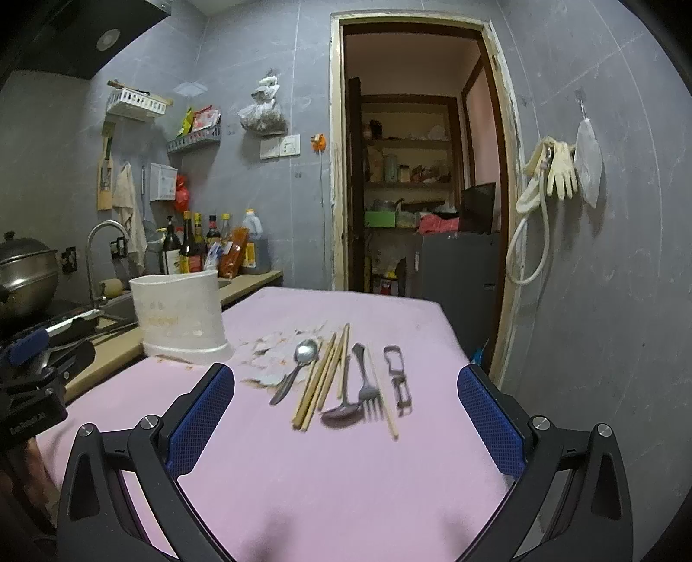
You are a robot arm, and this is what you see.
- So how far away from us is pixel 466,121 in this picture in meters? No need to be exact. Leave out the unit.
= 1.7
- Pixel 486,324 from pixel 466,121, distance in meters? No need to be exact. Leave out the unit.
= 1.6
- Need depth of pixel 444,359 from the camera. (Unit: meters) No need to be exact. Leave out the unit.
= 0.3
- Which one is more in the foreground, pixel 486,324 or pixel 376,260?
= pixel 486,324
